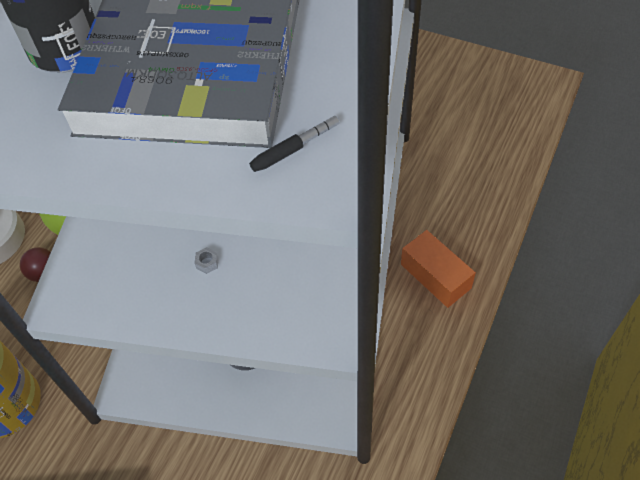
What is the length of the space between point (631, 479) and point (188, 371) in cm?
61.9

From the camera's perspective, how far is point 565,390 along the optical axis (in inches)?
66.03

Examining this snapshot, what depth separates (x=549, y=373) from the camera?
1701 mm

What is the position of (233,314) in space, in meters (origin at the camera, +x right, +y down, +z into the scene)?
(-0.074, 0.064, 0.634)

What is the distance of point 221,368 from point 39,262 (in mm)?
265

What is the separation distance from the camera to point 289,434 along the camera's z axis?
784 mm

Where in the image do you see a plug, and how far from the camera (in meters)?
[290,145], 0.455 meters

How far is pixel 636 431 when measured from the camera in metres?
1.067

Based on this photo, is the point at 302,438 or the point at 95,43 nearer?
the point at 95,43

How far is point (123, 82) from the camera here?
1.535ft

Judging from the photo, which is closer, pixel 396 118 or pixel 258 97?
pixel 258 97

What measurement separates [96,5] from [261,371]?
1.430ft

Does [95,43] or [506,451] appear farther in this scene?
[506,451]

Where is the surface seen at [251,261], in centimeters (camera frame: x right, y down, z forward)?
(-6.2, 1.9, 66.3)

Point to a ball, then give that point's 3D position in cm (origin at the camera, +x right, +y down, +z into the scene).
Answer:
(34, 263), at (-34.5, 2.8, 89.0)

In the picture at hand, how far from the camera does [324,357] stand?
1.996 ft

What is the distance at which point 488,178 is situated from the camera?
982 millimetres

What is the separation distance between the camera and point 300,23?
52.9cm

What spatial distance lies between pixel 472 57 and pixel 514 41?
1308mm
